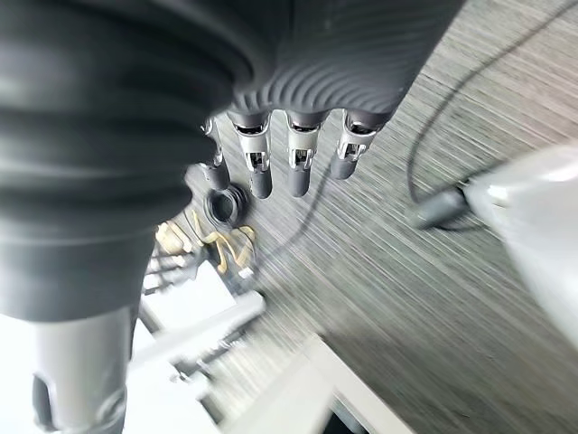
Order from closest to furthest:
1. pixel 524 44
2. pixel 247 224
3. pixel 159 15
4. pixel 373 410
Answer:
pixel 159 15
pixel 524 44
pixel 373 410
pixel 247 224

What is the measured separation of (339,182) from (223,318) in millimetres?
429

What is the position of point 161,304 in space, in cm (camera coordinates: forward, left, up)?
(112.8, 45.4, -28.6)

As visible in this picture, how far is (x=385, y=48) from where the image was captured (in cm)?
6.6

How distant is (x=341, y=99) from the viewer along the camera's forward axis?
0.082 meters

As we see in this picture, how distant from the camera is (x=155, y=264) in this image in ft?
3.315

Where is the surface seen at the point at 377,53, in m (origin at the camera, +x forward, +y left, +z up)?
(0.067, -0.024, 0.042)

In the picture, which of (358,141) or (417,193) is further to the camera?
(417,193)

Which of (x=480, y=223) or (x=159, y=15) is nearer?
(x=159, y=15)

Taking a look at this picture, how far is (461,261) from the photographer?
1.925 feet

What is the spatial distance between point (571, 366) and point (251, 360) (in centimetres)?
77.2

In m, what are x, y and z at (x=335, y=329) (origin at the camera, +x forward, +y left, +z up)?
(0.758, -0.159, -0.260)

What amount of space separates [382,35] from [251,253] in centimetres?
82.8

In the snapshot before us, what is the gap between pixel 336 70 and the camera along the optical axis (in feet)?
0.229

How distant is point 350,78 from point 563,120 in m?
0.638

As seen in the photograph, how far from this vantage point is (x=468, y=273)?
1.913 feet

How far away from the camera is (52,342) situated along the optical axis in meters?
0.055

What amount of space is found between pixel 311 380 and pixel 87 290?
2.038 feet

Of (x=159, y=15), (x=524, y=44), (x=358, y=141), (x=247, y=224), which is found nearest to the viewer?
(x=159, y=15)

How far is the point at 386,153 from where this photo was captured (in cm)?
63.3

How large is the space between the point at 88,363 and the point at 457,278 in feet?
2.234

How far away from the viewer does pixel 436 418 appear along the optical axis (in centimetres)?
65.0

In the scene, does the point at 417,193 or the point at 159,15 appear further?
the point at 417,193
